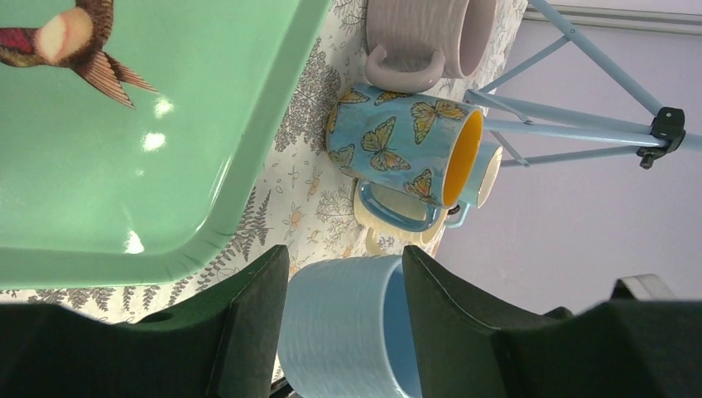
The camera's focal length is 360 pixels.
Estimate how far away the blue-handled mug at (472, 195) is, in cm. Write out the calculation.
Actual span ≈ 10.9 cm
Edge pixels: (459, 225), (496, 144)
Span in pixels = sqrt((496 - 459)^2 + (225 - 144)^2) = 89 px
Distance from the camera = focal length * actual span / span in pixels = 360 * 10.9 / 89 = 44.1 cm
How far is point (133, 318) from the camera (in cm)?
21.6
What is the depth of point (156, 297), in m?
0.225
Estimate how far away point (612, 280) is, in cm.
73.3
